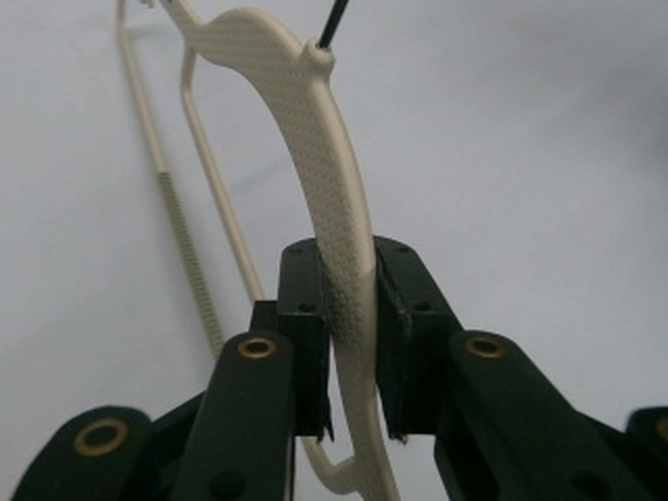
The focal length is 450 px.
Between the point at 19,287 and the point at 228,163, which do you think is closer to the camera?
the point at 19,287

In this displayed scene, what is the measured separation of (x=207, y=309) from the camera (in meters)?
0.196

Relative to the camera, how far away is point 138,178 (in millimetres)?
223

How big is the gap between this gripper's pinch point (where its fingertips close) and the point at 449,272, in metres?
0.127

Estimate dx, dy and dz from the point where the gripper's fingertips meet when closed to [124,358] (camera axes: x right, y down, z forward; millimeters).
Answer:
(-87, 37, 65)

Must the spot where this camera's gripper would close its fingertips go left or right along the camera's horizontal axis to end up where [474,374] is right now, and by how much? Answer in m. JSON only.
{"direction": "right", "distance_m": 0.020}

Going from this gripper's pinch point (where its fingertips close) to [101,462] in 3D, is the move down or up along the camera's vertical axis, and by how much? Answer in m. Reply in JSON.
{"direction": "down", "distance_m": 0.018}

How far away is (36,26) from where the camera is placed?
265mm

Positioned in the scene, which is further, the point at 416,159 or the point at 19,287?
the point at 416,159

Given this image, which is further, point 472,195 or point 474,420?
point 472,195

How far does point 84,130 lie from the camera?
233mm

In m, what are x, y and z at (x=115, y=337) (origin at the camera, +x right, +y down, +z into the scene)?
(-0.091, 0.036, 0.183)

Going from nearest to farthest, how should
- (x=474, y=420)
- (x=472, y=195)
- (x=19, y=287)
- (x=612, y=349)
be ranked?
1. (x=474, y=420)
2. (x=19, y=287)
3. (x=612, y=349)
4. (x=472, y=195)

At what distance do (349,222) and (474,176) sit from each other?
0.638 feet

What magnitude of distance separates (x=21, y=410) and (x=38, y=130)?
14.5cm

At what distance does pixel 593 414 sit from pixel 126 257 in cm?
21.9

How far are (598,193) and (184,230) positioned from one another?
23.4 cm

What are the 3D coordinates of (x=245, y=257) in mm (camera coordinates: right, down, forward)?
(-42, 3, 210)

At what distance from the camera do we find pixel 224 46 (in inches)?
4.43

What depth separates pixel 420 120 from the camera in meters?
0.280

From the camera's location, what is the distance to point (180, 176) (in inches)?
8.98

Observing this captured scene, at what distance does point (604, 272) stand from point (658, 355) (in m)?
0.045

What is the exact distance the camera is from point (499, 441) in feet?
0.185

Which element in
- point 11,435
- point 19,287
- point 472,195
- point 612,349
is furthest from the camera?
point 472,195

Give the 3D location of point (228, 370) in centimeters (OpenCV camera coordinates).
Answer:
(-1.6, 1.8, 6.6)

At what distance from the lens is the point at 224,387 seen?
62mm

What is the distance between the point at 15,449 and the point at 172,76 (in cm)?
20.8
